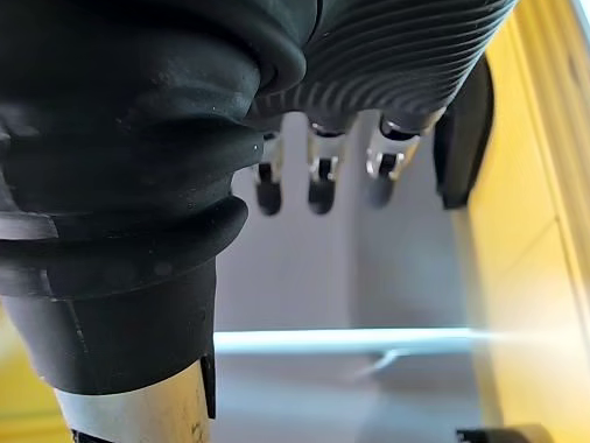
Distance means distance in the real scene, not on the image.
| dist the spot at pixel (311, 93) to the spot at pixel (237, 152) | 4.6 cm |
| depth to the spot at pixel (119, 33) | 4.9 cm |
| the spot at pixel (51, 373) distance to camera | 6.9 cm |
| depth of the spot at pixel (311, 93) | 10.7 cm |
